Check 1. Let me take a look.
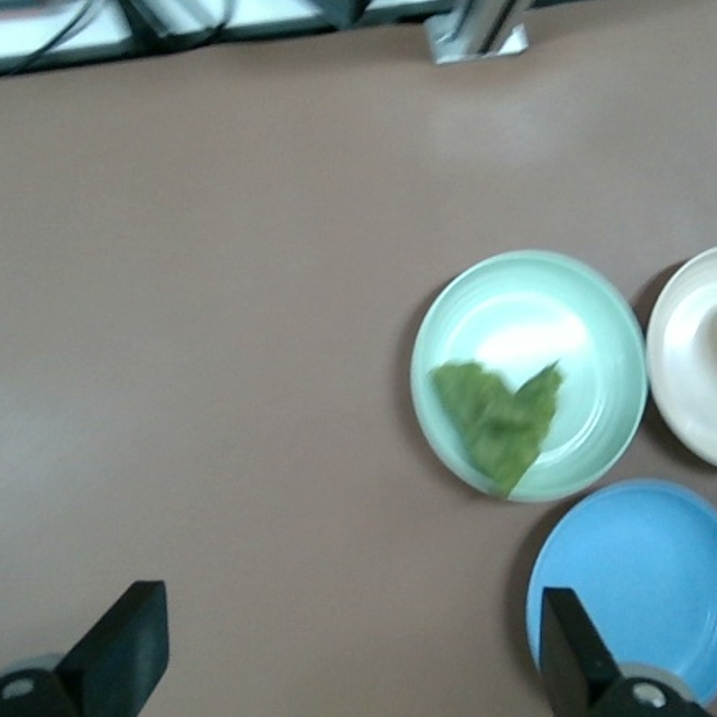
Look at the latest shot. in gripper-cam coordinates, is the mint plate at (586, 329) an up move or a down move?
up
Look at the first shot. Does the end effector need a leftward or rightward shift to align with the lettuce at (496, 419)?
right
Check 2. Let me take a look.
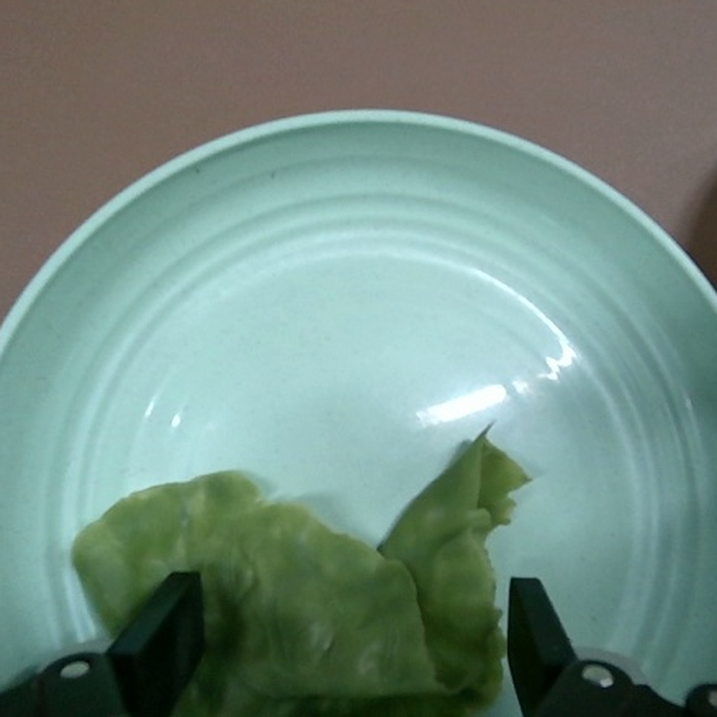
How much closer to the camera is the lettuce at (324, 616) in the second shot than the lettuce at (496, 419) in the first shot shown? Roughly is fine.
36 cm
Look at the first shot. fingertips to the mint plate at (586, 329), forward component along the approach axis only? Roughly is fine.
approx. 39 cm
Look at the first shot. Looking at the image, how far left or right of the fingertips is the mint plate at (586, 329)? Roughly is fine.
right 18 cm
